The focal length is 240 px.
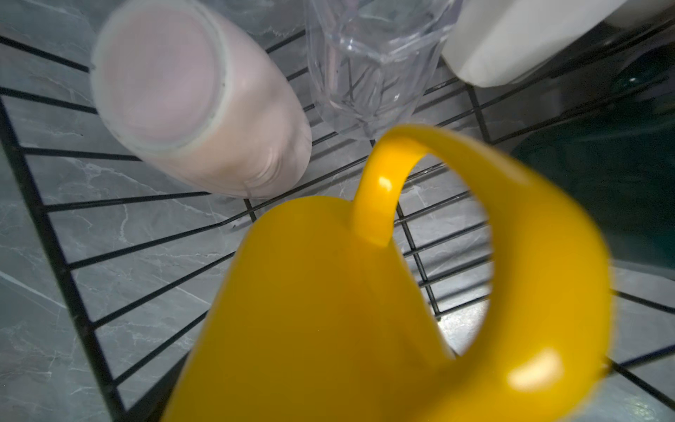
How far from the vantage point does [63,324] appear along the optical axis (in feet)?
0.744

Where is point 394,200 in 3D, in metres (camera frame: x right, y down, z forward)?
(0.023, -0.004, 0.080)

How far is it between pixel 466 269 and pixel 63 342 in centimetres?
38.1

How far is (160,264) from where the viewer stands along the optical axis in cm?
21.6

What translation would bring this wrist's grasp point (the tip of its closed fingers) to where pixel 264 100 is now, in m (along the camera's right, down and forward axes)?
(-0.026, -0.095, 0.005)

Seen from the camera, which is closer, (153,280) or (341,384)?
(341,384)

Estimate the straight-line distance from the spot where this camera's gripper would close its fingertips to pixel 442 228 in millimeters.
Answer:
145

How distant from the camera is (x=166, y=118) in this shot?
8.0 cm

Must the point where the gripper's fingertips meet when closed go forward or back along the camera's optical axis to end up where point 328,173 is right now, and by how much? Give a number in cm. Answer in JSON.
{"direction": "forward", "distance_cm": 10.0}

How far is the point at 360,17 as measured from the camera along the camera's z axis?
88 millimetres

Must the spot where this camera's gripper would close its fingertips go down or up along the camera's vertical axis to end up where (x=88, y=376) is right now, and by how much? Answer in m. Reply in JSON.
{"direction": "down", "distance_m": 0.099}

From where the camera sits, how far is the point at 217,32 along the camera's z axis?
0.257 feet

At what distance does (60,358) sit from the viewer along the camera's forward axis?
0.750 ft

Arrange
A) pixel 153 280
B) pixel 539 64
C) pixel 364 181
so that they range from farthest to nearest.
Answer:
pixel 153 280, pixel 539 64, pixel 364 181

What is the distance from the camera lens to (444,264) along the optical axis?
19.8cm

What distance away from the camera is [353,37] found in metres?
0.091

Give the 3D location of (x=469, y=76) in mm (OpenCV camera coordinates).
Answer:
(98, -87, 161)

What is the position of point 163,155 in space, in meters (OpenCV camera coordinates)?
(-0.059, -0.019, 0.085)

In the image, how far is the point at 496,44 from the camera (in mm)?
131

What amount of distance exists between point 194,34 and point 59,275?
10.9 centimetres

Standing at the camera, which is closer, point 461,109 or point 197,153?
point 197,153

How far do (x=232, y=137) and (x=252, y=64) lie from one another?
0.028 m

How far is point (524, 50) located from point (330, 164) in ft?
0.438

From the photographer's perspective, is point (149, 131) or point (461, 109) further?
point (461, 109)

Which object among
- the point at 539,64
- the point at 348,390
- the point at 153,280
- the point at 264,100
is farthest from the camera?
the point at 153,280

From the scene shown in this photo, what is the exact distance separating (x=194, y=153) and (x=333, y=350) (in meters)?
0.078

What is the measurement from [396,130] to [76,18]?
0.319m
